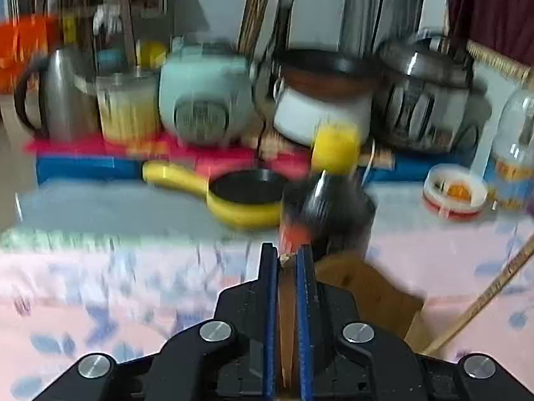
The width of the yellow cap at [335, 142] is 34 millimetres.
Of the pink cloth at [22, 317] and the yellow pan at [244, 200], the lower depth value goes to the pink cloth.
